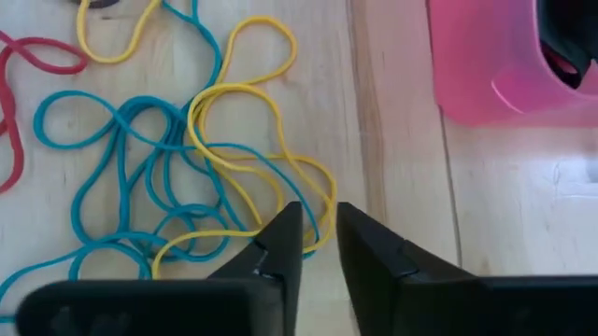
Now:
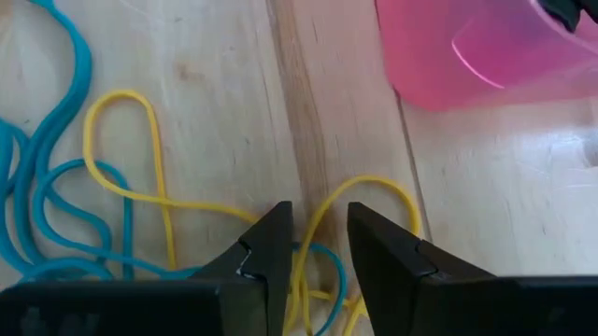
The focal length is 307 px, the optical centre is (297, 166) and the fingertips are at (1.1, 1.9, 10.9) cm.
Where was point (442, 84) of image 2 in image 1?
[479, 107]
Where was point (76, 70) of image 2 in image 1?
[214, 68]
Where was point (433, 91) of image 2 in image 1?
[470, 111]
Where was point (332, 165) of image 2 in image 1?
[388, 161]
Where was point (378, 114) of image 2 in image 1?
[425, 124]
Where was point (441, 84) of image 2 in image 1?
[478, 107]
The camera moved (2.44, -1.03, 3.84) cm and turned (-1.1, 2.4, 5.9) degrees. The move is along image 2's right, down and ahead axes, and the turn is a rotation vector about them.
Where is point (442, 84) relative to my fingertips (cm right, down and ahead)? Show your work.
Same point in image 1: (479, 107)
Lens distortion: small, but the shift is too small to rely on once the turn is undone
Depth: about 9.0 cm
Right of the camera = (x - centre x) * depth / focal length = (442 - 297) * 9.0 / 307 = 4.3 cm
Down from the camera = (y - centre y) * depth / focal length = (84 - 166) * 9.0 / 307 = -2.4 cm
Offset = (right, down, depth) - fingertips = (4.3, -2.4, 9.0) - (1.1, 1.9, 10.9) = (3.2, -4.3, -1.9) cm
Is that point where the fingertips would close? no
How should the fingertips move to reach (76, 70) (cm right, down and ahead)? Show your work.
Same point in image 1: (214, 68)
Lens distortion: small
Without the rotation = (214, 68) rotated by (1.1, -2.4, -5.9) degrees = (189, 70)
Disparity in x = 189 - 76 = 113 px
Pixels from centre = 189 - 297 = -108 px
Depth = (focal length * move right - pixels from centre * move ahead) / disparity = (307 * 2.44 - (-108) * 3.84) / 113 = (749.08 - (-414.72)) / 113 = 1163.8 / 113 = 10.3 cm
Right of the camera = (x - centre x) * depth / focal length = (76 - 297) * 10.3 / 307 = -7.4 cm
Down from the camera = (y - centre y) * depth / focal length = (70 - 166) * 10.3 / 307 = -3.2 cm
Offset = (right, down, depth) - fingertips = (-7.4, -3.2, 10.3) - (1.1, 1.9, 10.9) = (-8.5, -5.1, -0.6) cm
Is that point where the fingertips would close? no
